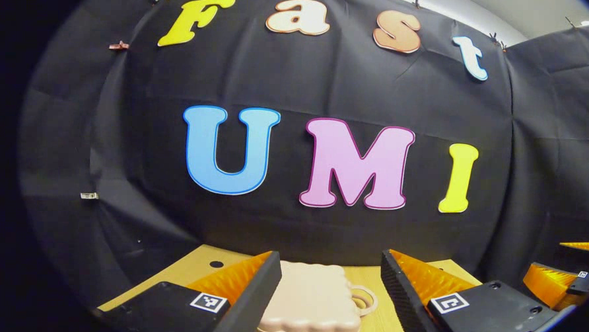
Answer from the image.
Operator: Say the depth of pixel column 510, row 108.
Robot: Approx. 59.2 centimetres
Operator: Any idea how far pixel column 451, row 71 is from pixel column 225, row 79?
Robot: Approx. 88.9 centimetres
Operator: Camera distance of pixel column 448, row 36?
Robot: Approx. 62.6 centimetres
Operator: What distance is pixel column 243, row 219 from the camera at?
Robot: Approx. 72.2 centimetres
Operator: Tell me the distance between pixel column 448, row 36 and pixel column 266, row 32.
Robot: Approx. 83.0 centimetres
